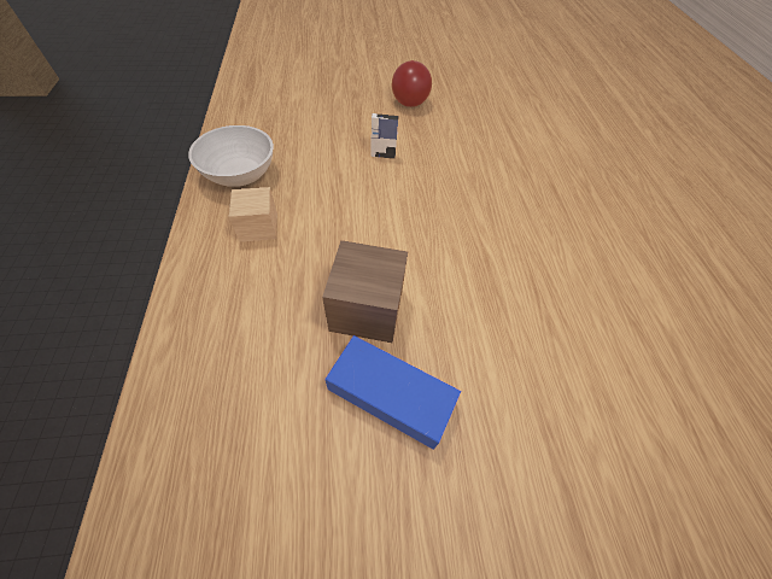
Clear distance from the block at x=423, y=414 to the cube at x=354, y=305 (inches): 0.4
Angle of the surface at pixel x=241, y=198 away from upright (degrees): 90
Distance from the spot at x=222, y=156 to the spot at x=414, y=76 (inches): 10.6
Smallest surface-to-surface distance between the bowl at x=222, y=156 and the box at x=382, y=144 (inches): 4.5
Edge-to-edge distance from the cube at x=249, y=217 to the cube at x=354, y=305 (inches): 3.5
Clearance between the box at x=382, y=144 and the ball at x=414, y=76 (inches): 3.7
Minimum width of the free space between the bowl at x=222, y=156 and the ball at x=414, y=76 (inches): 7.6
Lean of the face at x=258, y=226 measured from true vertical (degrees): 0
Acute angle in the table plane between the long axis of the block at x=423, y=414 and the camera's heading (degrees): 66
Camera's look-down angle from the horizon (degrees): 57
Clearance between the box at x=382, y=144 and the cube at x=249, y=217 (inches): 5.7
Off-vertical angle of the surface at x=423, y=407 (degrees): 90
